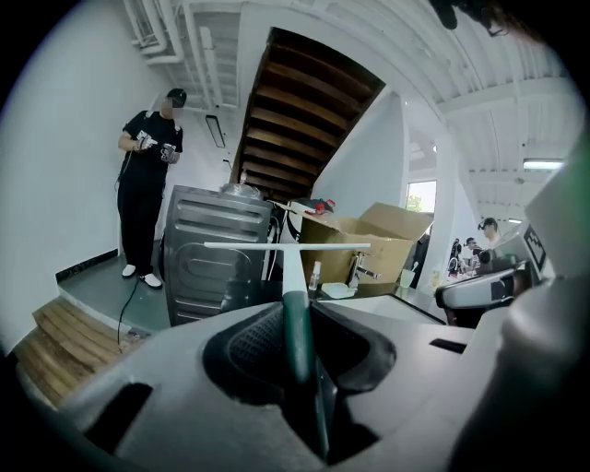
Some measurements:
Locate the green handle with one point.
(296, 323)
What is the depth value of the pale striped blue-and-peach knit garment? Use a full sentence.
I'd need a view that shows the pale striped blue-and-peach knit garment, and this one doesn't.
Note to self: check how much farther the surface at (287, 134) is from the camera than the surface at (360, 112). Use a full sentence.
The camera's distance to the surface at (287, 134) is greater than its distance to the surface at (360, 112) by 40.7 centimetres.
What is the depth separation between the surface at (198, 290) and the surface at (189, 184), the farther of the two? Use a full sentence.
Subtracting the depth of the surface at (198, 290) from that of the surface at (189, 184) gives 204.8 centimetres.
